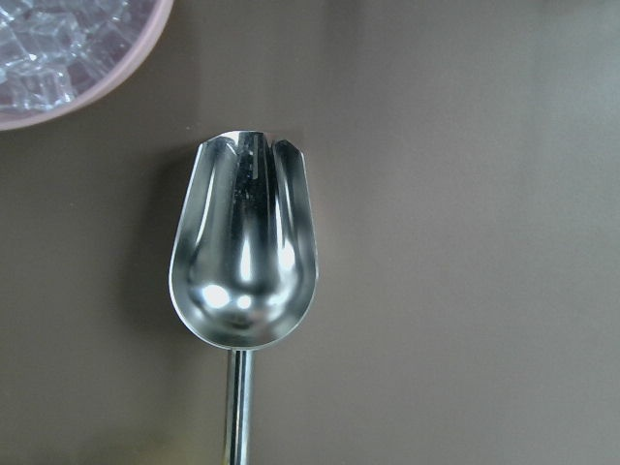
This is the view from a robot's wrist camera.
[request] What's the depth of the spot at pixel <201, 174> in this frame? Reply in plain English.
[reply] It's about 30.1 centimeters away.
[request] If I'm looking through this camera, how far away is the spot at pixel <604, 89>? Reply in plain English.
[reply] Estimated at 32.5 centimeters.
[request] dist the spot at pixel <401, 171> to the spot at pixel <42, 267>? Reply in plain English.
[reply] approx 27.3 centimeters
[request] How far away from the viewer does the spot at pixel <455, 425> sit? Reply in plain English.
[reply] Looks like 36.9 centimeters.
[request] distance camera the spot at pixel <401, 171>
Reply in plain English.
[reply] About 32.9 centimeters from the camera.
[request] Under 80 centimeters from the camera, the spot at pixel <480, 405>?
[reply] yes
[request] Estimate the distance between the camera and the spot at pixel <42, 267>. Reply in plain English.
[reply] About 32.8 centimeters from the camera.
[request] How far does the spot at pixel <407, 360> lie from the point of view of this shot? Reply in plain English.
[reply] Looks like 35.6 centimeters.
